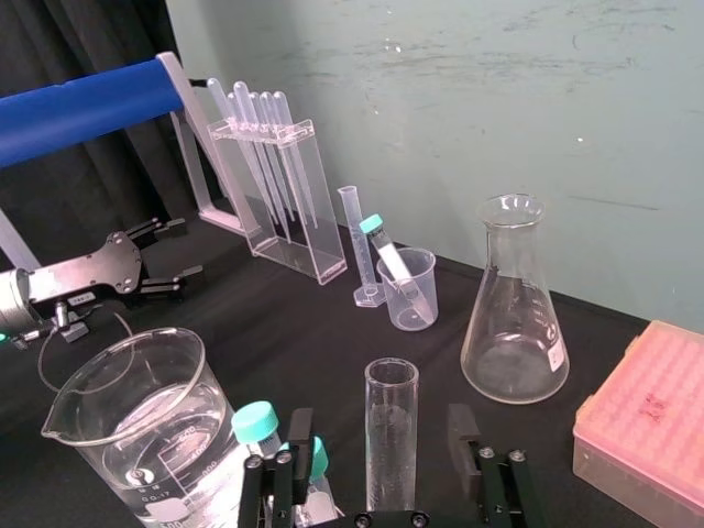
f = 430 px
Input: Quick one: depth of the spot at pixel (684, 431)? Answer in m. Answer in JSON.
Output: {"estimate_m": 0.237}
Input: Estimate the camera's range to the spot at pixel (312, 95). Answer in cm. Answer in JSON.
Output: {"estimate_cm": 97.0}
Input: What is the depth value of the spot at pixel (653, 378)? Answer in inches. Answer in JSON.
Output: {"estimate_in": 10.5}
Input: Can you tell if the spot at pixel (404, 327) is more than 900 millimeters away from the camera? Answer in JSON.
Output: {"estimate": false}
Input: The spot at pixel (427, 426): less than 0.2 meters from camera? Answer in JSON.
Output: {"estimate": false}
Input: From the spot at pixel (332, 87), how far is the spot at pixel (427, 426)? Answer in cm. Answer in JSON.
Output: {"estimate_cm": 77.5}
